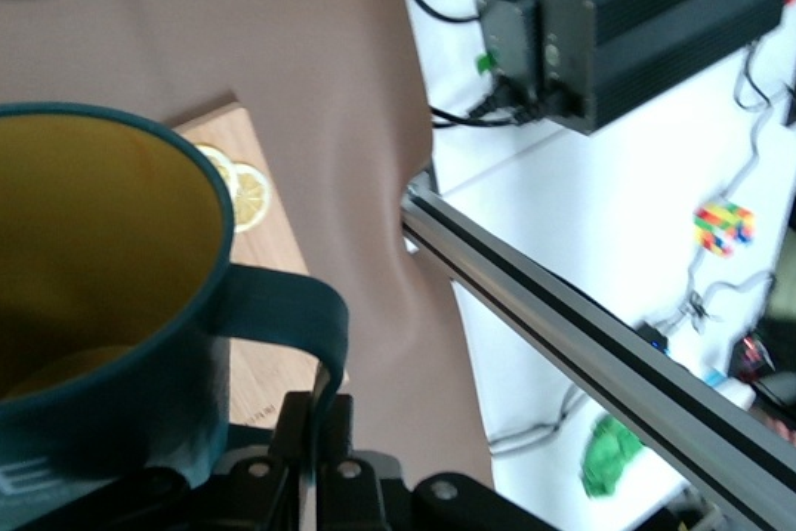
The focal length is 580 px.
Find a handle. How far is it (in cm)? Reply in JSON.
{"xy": [265, 305], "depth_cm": 12.1}
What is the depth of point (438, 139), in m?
0.564
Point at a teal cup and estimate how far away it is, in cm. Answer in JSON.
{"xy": [61, 292], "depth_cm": 16.8}
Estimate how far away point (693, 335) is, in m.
1.043
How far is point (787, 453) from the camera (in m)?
0.298
